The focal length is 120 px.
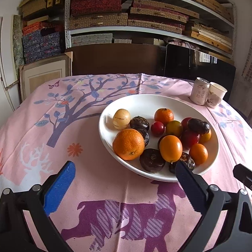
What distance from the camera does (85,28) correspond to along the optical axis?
0.80 meters

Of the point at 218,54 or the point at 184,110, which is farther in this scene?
the point at 218,54

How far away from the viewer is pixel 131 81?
0.47 m

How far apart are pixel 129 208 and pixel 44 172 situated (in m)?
0.16

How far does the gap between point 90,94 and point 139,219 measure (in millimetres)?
382

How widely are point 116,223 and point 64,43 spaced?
137.0 cm

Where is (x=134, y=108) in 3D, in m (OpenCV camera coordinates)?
(0.021, -0.044, 0.311)

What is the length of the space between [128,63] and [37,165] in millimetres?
1083

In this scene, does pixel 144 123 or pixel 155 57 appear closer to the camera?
pixel 144 123

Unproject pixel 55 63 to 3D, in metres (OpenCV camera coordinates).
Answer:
(-0.656, -0.586, 0.904)

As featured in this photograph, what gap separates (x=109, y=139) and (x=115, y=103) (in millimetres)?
111

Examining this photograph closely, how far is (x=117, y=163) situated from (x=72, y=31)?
1209 millimetres

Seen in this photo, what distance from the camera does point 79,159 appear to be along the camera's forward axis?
0.20 m

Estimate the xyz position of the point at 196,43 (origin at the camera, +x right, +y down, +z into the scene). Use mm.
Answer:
(746, -872, 920)

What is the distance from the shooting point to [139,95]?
0.33m

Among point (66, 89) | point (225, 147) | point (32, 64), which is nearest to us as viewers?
point (225, 147)

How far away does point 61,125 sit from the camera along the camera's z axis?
26.9 centimetres

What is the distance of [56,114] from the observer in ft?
1.00

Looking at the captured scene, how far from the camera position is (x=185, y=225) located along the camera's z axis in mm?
119

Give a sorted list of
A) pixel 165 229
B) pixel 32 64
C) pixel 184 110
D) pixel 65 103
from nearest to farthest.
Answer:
pixel 165 229, pixel 184 110, pixel 65 103, pixel 32 64

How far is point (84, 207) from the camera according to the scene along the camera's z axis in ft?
0.46

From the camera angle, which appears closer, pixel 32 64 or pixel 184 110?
pixel 184 110

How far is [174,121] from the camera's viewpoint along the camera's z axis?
9.16 inches
